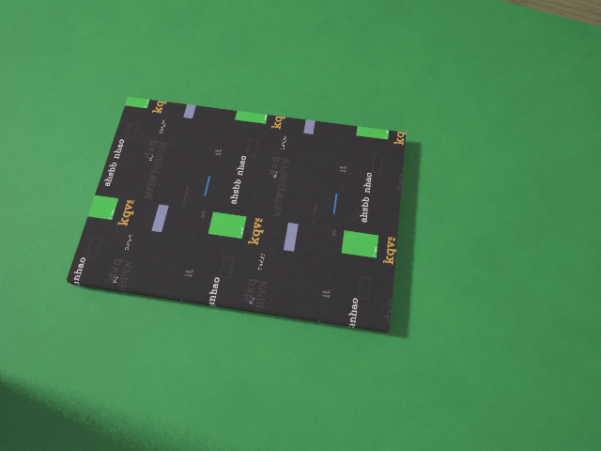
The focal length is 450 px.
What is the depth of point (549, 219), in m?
0.299
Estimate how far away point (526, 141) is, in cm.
32.0
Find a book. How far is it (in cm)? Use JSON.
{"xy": [247, 213], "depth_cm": 29.1}
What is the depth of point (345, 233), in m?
0.287
